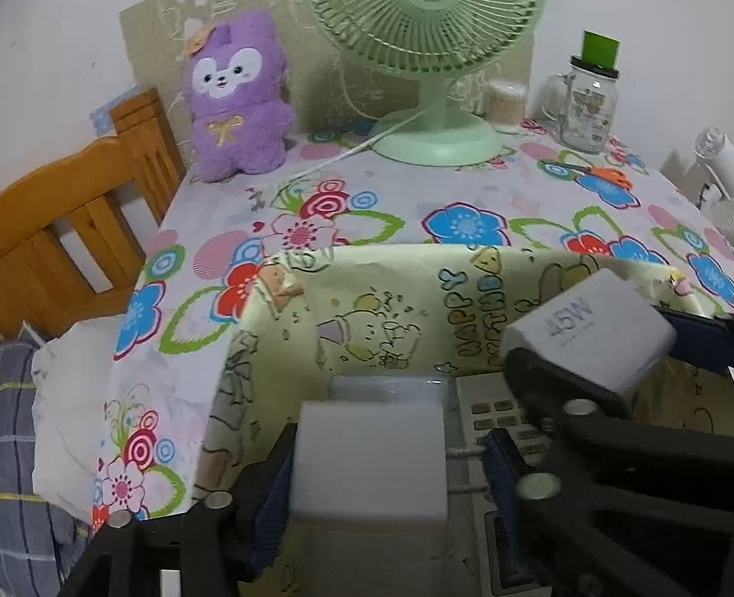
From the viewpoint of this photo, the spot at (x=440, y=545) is 5.1 in away.
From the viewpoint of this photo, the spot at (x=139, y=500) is 6.4 in away.
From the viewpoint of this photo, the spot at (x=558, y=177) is 14.4 in away.
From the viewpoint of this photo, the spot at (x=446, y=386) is 7.2 in away.
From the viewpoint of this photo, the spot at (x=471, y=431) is 6.2 in away.
